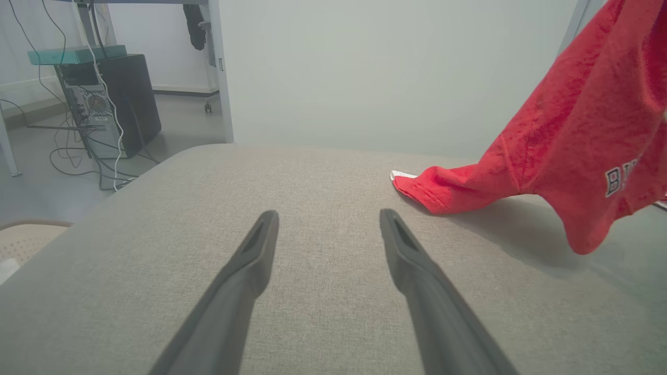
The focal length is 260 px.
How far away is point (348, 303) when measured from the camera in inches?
9.02

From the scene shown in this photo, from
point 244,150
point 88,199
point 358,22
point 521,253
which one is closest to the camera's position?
point 521,253

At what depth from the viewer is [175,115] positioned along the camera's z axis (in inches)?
87.43

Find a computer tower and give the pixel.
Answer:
(132, 101)

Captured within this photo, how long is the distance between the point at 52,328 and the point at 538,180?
1.478 feet

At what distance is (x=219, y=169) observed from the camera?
43.5 centimetres

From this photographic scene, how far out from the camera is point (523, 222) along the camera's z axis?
0.331 metres

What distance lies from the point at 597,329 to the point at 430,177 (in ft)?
0.727

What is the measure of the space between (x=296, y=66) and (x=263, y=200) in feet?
1.629

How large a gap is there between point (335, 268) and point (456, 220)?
0.563 feet

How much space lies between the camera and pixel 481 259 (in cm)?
27.4

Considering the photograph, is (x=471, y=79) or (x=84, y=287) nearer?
(x=84, y=287)

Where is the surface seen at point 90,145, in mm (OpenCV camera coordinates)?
(-1293, -201, 1333)

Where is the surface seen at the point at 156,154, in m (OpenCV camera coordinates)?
(-1.111, -0.174, 1.615)

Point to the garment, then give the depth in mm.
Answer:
(584,129), 204 mm

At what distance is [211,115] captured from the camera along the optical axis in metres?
2.271

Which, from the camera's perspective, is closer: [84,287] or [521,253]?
[84,287]

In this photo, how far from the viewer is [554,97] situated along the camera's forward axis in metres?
0.221

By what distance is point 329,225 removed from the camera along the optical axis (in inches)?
12.18
